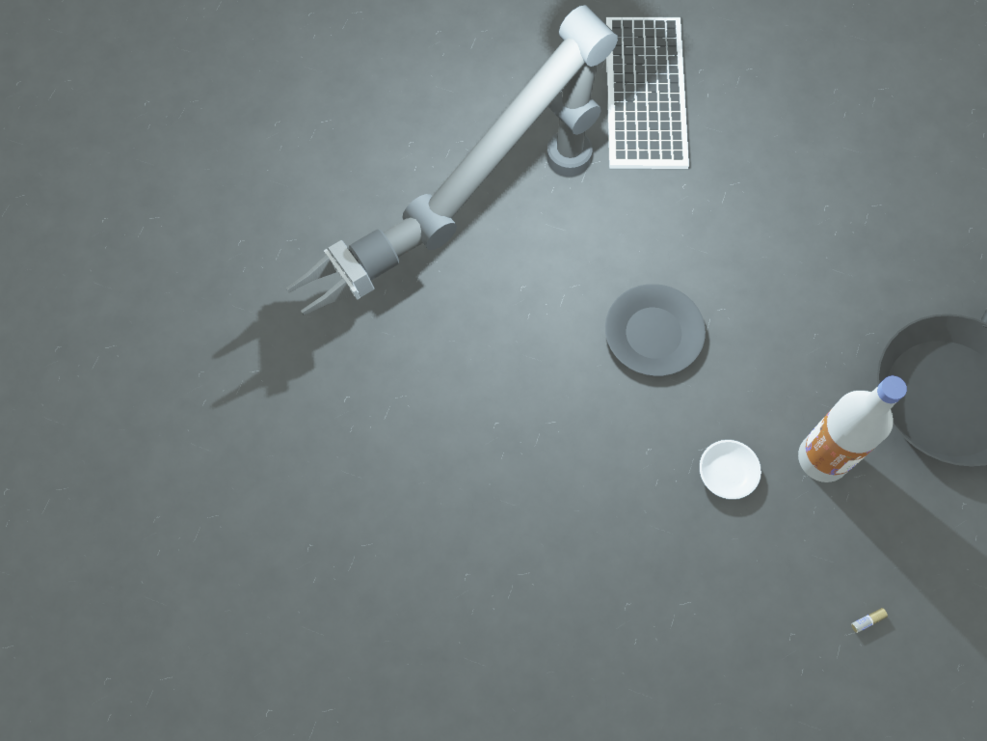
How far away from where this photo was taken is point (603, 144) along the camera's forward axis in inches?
69.29

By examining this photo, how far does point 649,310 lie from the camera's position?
5.395 feet

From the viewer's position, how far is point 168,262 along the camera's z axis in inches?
66.42

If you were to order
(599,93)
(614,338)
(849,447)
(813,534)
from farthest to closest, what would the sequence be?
(599,93) → (614,338) → (813,534) → (849,447)

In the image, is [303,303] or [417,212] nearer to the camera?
[417,212]

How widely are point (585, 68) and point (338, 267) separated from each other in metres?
0.458

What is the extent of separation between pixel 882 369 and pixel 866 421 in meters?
0.261

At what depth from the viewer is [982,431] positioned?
61.71 inches

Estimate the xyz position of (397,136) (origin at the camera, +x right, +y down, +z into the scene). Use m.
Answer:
(-0.162, -0.395, 1.769)

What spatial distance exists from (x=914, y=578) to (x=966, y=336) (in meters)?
0.388

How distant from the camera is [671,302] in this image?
164.2 cm

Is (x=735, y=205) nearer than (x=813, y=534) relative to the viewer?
No

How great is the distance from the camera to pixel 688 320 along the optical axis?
1630 millimetres

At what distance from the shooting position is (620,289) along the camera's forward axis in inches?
65.44

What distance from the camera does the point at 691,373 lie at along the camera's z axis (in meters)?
1.610

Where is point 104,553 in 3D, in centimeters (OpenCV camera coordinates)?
(-56.4, 26.5, 151.8)

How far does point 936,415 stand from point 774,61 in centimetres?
67.4
